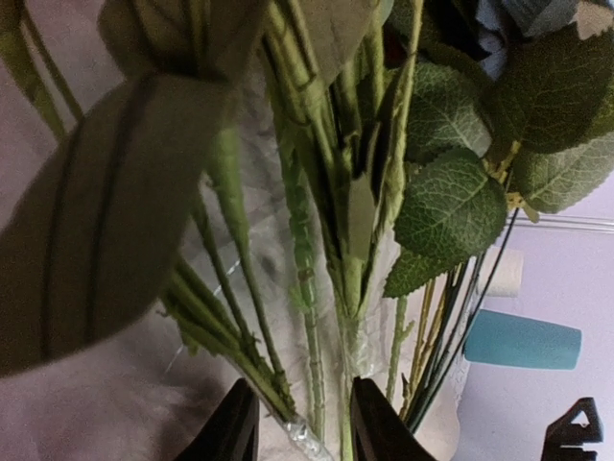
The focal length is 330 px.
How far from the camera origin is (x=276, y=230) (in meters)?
0.107

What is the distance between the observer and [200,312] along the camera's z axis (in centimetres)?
8.1

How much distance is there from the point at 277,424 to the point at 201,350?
0.054 m

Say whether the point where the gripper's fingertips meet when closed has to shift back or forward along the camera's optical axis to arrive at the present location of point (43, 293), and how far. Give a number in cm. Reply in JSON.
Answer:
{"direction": "back", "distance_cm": 4.4}

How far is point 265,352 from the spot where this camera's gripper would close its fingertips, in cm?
2.0

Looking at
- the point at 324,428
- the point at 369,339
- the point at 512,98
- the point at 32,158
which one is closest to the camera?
the point at 32,158

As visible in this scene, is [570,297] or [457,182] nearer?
[457,182]

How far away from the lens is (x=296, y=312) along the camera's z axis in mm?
118

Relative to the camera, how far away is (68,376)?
5.4 cm

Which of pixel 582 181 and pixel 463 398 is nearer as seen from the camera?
pixel 582 181

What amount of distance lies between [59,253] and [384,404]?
0.271 feet

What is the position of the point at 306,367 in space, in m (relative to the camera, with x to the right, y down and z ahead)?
(0.001, 0.058, 0.126)

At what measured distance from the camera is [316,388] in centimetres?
13.1

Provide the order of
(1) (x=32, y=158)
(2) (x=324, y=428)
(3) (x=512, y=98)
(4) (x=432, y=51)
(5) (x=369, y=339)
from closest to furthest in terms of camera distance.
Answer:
(1) (x=32, y=158)
(3) (x=512, y=98)
(4) (x=432, y=51)
(2) (x=324, y=428)
(5) (x=369, y=339)

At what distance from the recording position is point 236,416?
0.070m

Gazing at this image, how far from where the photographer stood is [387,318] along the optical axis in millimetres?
181

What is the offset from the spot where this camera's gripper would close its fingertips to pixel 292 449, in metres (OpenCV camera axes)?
(-0.006, 0.045, 0.025)

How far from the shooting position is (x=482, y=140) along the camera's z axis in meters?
0.093

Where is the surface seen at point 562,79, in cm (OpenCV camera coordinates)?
(6.8, -3.9, 6.2)

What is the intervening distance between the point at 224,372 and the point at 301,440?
5.8 cm

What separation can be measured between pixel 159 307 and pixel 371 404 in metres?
0.059

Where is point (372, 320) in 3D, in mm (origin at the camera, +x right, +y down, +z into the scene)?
(37, 51, 169)

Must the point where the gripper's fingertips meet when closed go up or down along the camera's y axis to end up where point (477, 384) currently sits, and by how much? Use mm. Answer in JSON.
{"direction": "down", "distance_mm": 348}

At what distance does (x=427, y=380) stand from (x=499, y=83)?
0.137 meters

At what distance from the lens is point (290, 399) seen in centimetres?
11.4

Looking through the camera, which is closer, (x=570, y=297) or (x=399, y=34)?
(x=399, y=34)
